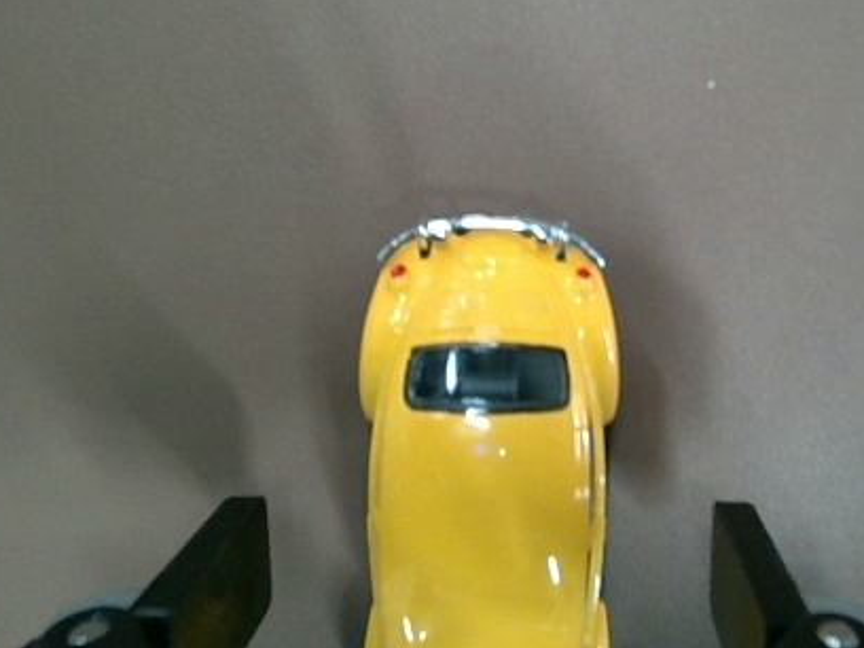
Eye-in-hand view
Find the gripper displacement, left-right and up-down in the camera view, that aligns it with the car near (486,502). [meters]
left: 0.000 metres, up: 0.019 metres
